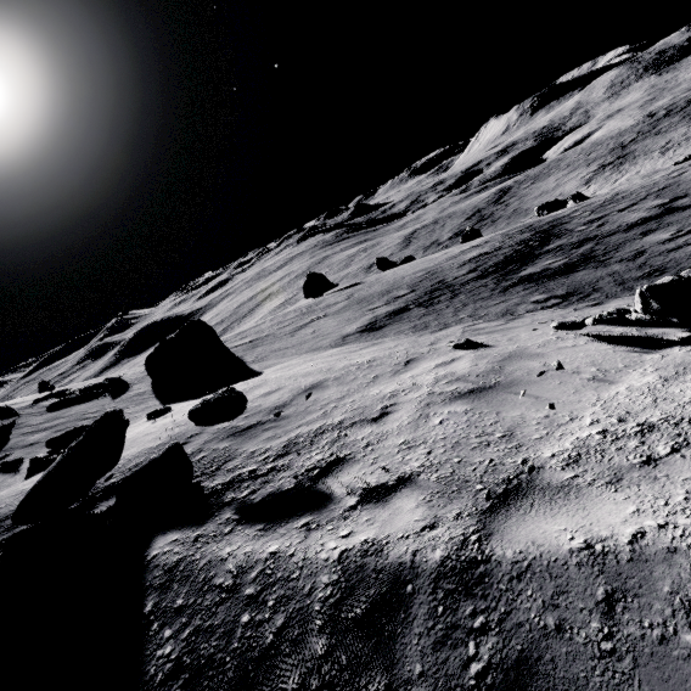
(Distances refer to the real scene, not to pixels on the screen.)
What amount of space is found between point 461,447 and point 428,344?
5.55 metres

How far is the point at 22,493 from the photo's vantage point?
781 centimetres

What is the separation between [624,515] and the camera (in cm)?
234

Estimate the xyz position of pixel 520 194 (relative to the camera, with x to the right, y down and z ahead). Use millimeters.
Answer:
(30471, -26300, 67617)

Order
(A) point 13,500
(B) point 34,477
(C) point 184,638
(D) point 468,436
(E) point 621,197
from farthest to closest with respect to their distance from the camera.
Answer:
1. (E) point 621,197
2. (B) point 34,477
3. (A) point 13,500
4. (D) point 468,436
5. (C) point 184,638

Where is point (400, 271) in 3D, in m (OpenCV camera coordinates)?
(3.66, -4.80, 25.53)

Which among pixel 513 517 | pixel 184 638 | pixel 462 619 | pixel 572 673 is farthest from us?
pixel 184 638

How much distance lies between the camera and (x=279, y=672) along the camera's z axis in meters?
2.53

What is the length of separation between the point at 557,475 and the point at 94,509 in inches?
248

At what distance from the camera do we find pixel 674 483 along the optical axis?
2.47 m

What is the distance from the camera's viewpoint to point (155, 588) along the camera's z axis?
3.59m

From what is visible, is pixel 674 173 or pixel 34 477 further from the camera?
pixel 674 173

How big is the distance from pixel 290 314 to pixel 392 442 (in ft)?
72.5

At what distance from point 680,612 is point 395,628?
151 centimetres

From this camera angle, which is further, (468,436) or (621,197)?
(621,197)

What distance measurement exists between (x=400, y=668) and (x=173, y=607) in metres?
2.10

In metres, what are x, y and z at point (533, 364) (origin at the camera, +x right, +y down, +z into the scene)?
(3.01, 0.31, 6.18)

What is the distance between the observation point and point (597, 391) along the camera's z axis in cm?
474

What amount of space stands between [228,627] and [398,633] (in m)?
1.37

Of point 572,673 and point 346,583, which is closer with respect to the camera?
point 572,673

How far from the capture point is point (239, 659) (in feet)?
8.87

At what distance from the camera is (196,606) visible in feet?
10.6

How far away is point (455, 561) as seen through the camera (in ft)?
8.42
